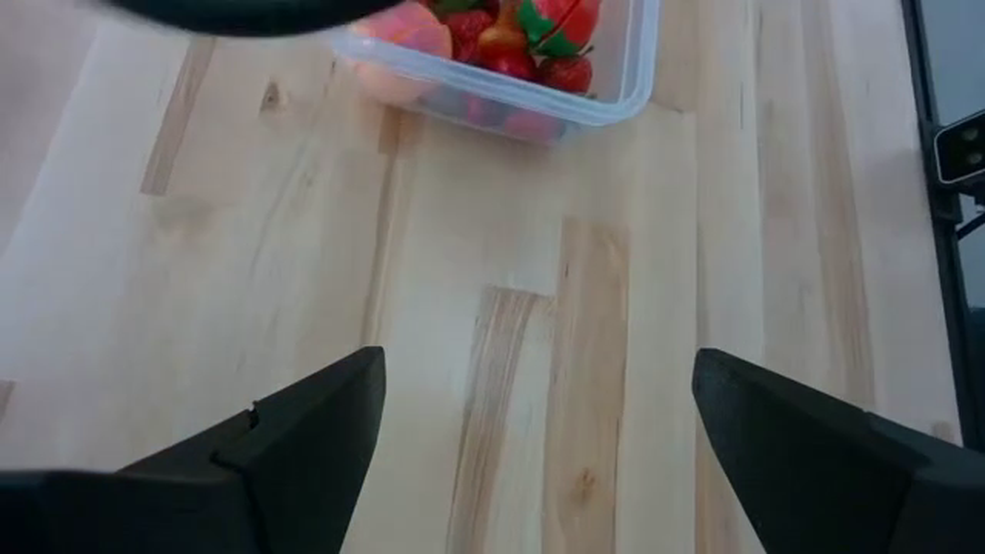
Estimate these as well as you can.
How much must you move, and which ways, to put your fingers on the red strawberry at 562,71?

right by 1.0 inches, up by 2.8 inches, forward by 8.2 inches

Is the orange ball at 405,25 positioned less than 10 inches from the arm's fingertips? (yes/no)

yes

